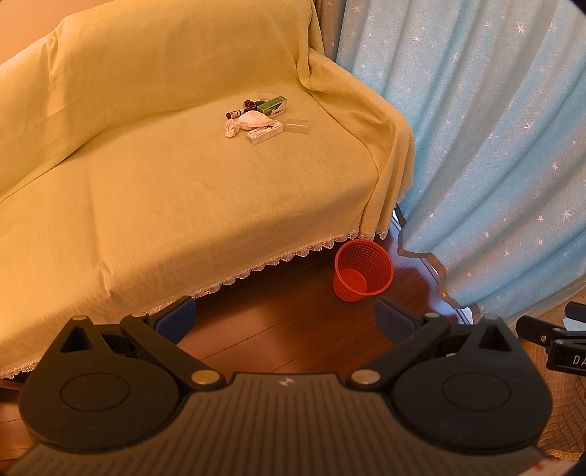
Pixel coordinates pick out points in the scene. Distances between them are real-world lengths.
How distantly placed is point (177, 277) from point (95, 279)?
23.0cm

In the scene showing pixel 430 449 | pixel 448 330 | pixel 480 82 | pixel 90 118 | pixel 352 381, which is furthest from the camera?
pixel 90 118

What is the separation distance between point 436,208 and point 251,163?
622 millimetres

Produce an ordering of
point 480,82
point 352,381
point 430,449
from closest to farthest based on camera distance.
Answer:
point 430,449 → point 352,381 → point 480,82

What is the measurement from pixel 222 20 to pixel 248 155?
48.2cm

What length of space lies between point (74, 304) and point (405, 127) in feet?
3.458

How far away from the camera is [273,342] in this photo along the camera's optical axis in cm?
92.2

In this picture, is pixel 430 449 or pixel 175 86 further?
pixel 175 86

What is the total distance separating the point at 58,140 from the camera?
64.7 centimetres

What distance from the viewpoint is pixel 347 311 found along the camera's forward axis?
3.279 ft

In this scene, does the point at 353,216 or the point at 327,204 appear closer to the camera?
the point at 327,204

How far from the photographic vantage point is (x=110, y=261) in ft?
1.980

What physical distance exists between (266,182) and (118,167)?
1.573 feet

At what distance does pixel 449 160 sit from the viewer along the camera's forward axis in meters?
0.772

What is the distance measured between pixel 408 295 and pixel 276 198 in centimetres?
73.6

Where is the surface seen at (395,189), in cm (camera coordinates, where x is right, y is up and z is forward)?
(37.1, 15.4, 87.7)

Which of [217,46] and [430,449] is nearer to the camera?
[430,449]

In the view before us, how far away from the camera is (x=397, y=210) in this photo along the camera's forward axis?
46.74 inches

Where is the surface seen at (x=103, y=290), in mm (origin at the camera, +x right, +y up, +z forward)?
(-462, -142, 582)

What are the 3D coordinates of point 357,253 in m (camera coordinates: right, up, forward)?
(0.266, -0.069, 0.997)

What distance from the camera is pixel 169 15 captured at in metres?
0.576

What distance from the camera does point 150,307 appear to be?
746 mm

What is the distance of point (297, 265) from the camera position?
3.501 ft
